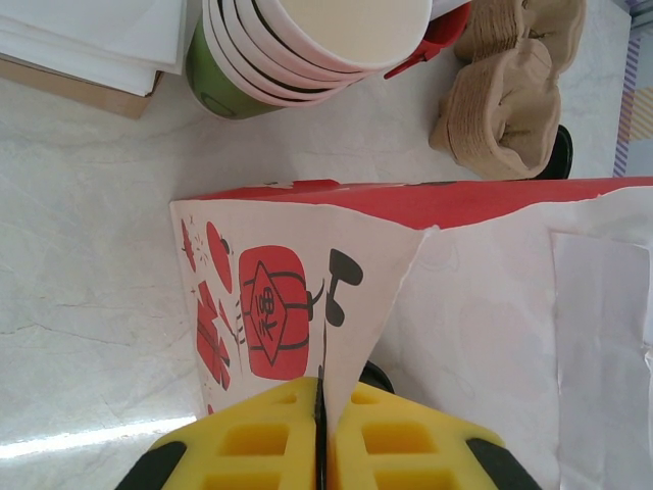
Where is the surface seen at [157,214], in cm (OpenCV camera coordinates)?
(-11.9, -2.3, 29.2)

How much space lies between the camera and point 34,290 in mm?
257

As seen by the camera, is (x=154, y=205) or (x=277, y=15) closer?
(x=277, y=15)

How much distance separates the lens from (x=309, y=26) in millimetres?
154

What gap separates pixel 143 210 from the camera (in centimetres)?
28.7

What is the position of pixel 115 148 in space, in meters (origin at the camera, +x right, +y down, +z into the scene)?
(-0.141, -0.067, 0.275)

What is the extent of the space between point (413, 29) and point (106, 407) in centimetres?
30.7

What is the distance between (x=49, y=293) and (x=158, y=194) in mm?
96

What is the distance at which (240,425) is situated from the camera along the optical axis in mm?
69

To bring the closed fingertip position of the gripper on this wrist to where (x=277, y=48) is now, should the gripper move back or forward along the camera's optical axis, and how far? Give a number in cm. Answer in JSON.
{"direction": "forward", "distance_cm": 7.7}

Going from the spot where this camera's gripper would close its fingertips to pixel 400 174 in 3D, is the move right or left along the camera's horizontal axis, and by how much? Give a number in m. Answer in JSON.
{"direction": "right", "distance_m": 0.080}

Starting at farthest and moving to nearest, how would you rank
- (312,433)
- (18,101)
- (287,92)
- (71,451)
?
(71,451) > (18,101) > (287,92) > (312,433)

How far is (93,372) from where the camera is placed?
27.7cm

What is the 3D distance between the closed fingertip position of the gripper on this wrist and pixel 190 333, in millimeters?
242

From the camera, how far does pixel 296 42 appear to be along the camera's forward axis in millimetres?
160

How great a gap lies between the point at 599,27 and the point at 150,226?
2.232 feet

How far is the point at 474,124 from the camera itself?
0.348 m

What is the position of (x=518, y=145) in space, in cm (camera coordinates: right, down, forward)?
(19.9, -10.1, 40.0)

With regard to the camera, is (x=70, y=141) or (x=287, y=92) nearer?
(x=287, y=92)

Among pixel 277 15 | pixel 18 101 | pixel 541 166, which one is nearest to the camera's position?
pixel 277 15

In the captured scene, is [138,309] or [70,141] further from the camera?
[138,309]

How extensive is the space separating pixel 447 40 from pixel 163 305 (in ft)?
0.918

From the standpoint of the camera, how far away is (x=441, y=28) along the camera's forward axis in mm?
291

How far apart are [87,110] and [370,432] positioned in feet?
0.931

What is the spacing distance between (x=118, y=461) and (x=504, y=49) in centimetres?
47.1

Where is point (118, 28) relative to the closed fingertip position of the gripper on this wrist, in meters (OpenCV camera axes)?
(-0.111, -0.154, 0.123)

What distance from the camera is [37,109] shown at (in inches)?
9.87
